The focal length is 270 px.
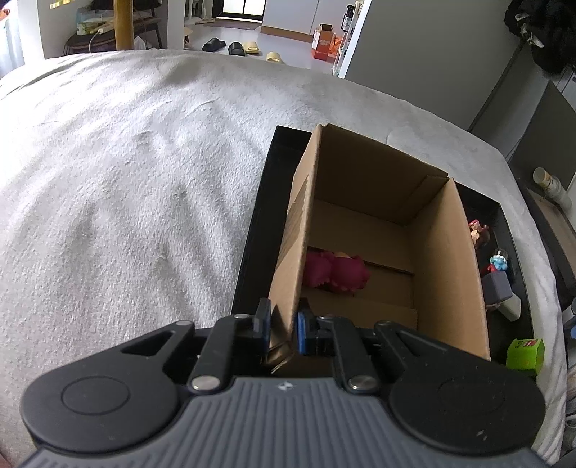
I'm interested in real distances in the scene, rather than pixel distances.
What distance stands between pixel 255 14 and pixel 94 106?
3.155 m

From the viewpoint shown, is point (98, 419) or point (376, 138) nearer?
point (98, 419)

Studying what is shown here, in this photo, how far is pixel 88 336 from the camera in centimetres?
19.5

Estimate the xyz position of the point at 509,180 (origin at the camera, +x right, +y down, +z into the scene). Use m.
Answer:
(0.601, -0.159, 0.515)

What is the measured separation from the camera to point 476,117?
4.485 ft

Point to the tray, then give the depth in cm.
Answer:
(252, 252), 25.9 cm

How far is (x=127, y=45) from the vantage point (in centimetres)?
70.7

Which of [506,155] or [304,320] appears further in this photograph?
[506,155]

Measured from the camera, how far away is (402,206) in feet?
0.915

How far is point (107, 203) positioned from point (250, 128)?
0.247 meters

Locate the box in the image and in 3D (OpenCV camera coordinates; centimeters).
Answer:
[363, 230], at (8.6, -1.0, 28.4)

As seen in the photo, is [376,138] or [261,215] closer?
[261,215]

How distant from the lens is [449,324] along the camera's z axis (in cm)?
19.0

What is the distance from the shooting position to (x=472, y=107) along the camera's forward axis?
1.319 meters

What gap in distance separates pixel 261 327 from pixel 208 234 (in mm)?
188

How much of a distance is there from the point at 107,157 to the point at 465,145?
77.7 centimetres

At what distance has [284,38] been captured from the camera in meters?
2.161

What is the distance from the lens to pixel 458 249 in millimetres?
206

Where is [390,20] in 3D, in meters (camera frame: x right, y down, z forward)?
(0.591, -1.225, 1.032)

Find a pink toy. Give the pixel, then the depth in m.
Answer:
(336, 273), 0.228 m
